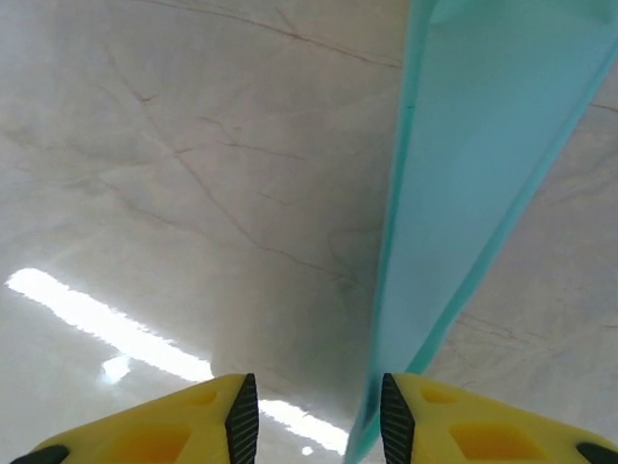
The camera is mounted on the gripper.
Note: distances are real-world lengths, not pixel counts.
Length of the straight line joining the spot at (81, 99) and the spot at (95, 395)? Around 75 mm.
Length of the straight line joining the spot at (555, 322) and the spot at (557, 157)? Around 40 mm.
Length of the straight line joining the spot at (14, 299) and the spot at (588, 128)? Around 148 mm.
